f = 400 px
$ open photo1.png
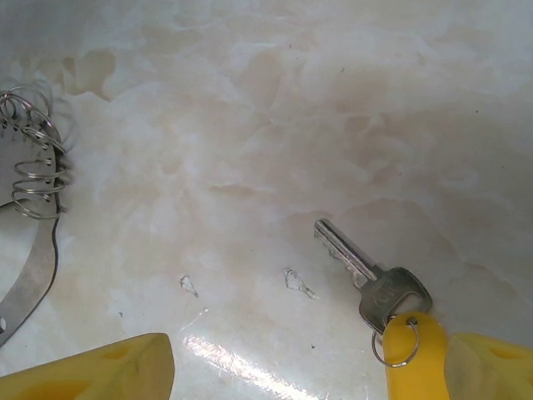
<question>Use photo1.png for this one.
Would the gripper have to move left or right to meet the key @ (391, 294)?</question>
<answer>right</answer>
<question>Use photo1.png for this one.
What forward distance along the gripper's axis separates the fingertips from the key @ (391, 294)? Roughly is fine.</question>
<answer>5 centimeters</answer>
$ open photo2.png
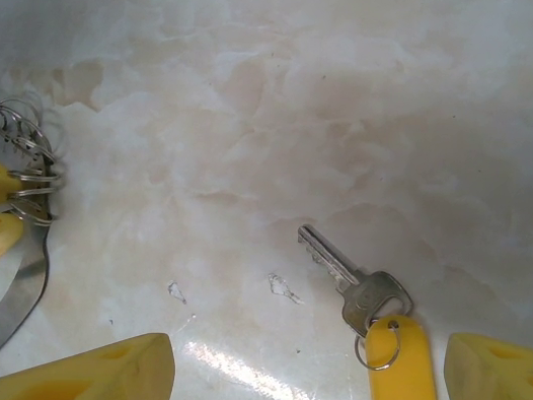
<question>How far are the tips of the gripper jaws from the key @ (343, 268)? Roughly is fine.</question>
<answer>6 centimeters</answer>
